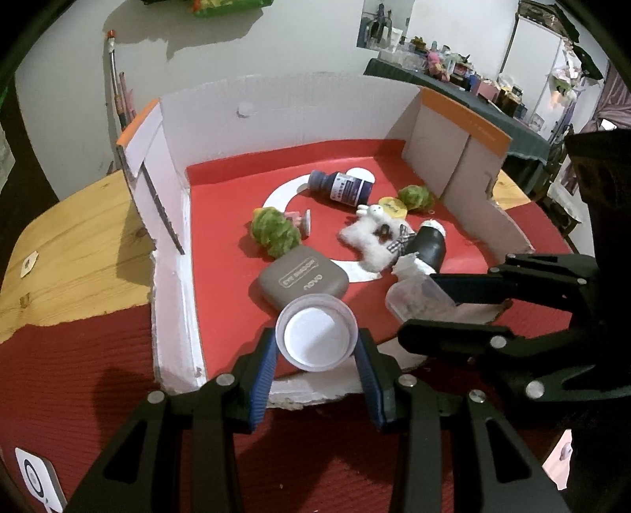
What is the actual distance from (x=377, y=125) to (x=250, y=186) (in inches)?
6.27

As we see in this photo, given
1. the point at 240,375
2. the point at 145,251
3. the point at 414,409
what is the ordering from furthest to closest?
the point at 145,251, the point at 240,375, the point at 414,409

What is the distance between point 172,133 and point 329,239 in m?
0.17

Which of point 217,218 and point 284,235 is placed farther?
point 217,218

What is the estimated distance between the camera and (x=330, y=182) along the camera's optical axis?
0.672 feet

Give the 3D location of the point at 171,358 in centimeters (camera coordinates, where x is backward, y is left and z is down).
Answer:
(-9.8, 7.1, 4.2)

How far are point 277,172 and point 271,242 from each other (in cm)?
11.2

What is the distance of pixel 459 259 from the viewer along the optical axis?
7.44 inches

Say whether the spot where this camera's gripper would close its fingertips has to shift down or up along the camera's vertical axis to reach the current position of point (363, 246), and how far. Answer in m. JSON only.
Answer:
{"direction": "up", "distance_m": 0.055}

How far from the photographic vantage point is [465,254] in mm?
192

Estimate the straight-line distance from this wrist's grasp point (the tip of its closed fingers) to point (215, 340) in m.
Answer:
0.07

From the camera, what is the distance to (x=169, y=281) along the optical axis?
0.13m

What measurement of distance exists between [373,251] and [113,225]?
0.27 meters

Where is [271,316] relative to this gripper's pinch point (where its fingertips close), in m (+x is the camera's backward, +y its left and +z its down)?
(-0.022, 0.029, -0.007)

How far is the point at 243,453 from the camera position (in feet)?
0.36

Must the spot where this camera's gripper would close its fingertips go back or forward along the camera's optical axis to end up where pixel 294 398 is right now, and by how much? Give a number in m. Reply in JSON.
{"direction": "back", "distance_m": 0.037}

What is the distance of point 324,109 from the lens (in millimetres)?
203

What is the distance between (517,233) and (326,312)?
0.19 metres

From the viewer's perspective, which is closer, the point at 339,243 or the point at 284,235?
the point at 284,235

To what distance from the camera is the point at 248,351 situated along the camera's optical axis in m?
0.14

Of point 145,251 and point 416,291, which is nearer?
point 416,291

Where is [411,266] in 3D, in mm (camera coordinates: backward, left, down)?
(-155, -65, -4)

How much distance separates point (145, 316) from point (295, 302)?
0.12 m

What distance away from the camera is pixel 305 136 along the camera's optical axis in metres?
0.22

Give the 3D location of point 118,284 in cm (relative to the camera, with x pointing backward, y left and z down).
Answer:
(-16.0, 17.4, 1.0)

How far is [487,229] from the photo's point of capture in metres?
0.19

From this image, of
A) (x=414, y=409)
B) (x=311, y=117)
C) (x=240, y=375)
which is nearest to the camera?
(x=414, y=409)
